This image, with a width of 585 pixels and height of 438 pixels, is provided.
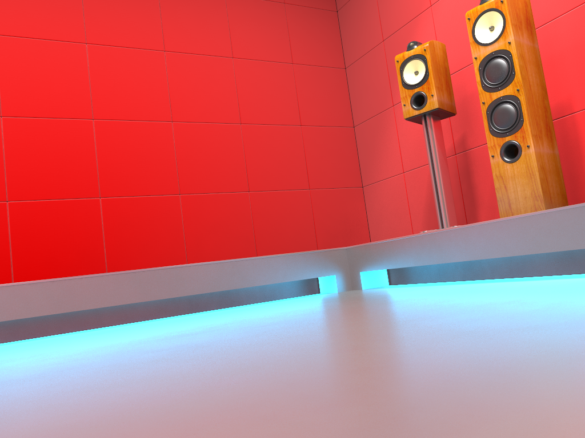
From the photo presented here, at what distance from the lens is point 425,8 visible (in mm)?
3351

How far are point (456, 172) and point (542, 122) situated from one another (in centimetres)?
99

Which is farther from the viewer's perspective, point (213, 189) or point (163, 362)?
point (213, 189)

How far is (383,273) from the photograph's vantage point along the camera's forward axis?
292cm

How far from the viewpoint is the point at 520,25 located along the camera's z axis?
7.39 ft

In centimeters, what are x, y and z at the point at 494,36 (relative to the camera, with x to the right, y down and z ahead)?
(90, -82, 227)

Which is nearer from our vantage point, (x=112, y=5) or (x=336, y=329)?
(x=336, y=329)

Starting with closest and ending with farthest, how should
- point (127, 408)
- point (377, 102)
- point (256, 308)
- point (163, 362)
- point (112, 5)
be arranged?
point (127, 408) → point (163, 362) → point (256, 308) → point (112, 5) → point (377, 102)

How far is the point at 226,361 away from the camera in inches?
36.8

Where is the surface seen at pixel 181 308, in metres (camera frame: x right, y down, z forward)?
(-0.58, 0.47, 2.65)

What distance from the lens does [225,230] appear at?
347cm

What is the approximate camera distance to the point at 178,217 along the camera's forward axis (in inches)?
131

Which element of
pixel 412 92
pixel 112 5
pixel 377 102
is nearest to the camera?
pixel 412 92

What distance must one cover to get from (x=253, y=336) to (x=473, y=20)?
6.11 feet

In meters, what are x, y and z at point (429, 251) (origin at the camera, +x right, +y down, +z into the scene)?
(0.64, 0.15, 2.36)

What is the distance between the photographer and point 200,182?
11.3ft

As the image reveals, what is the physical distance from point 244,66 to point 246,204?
104 cm

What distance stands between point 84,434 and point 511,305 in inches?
40.1

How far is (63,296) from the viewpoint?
221 cm

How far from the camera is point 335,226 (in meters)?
3.90

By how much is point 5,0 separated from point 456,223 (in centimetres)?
293

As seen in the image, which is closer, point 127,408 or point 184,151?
point 127,408

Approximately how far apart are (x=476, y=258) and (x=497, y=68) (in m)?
0.86
